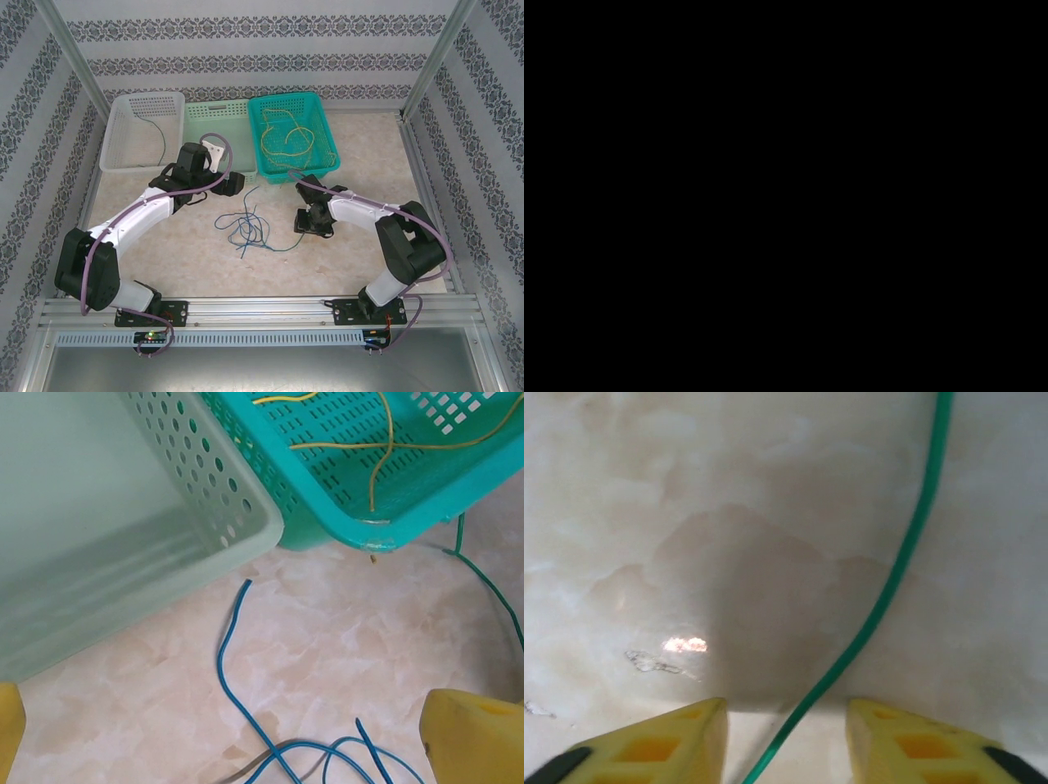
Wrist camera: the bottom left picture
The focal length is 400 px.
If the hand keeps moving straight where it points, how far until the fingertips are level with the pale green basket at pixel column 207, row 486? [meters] 0.173
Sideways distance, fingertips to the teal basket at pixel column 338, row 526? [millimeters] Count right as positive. 53
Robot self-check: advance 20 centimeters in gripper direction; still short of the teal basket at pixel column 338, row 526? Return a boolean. false
